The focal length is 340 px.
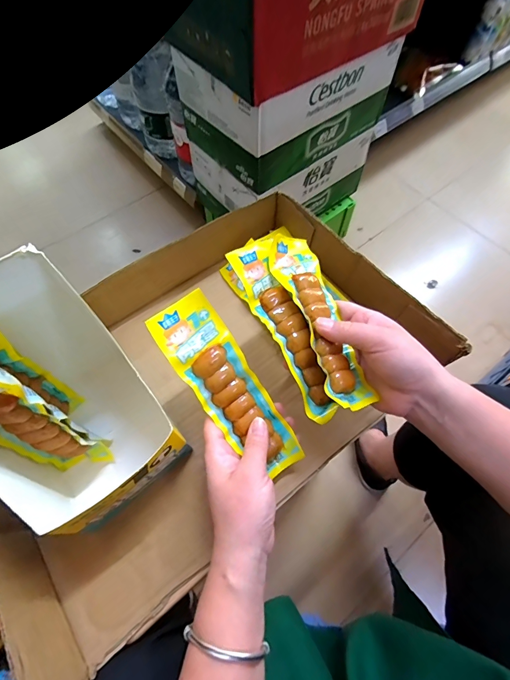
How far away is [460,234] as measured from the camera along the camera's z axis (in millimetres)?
1123

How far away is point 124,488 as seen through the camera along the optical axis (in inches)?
10.43

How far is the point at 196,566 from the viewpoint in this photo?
304 millimetres

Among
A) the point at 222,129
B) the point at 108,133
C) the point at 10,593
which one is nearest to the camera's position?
the point at 10,593

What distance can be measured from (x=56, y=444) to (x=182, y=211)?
3.357 ft

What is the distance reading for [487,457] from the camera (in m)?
0.27

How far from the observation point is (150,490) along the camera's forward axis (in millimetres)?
325

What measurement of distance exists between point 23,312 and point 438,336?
0.37 meters

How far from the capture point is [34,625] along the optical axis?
24.8 cm

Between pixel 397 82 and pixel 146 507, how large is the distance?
1534 mm

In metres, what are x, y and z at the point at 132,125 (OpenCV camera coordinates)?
(-0.404, -0.706, 1.132)

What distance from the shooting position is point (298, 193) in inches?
32.05

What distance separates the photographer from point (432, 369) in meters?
0.26

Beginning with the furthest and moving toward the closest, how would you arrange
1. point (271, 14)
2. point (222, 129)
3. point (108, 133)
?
1. point (108, 133)
2. point (222, 129)
3. point (271, 14)

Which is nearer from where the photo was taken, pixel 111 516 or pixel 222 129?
pixel 111 516

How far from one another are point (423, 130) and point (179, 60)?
4.152ft

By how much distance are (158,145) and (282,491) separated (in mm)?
1110

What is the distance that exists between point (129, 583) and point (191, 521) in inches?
2.60

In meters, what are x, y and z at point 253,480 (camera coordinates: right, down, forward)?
(-0.001, 0.107, 0.261)

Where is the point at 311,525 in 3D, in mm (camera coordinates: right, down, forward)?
(118, 385, 715)

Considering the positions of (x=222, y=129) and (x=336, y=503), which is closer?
(x=222, y=129)

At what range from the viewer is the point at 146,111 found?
95.1 cm

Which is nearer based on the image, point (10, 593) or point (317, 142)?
point (10, 593)
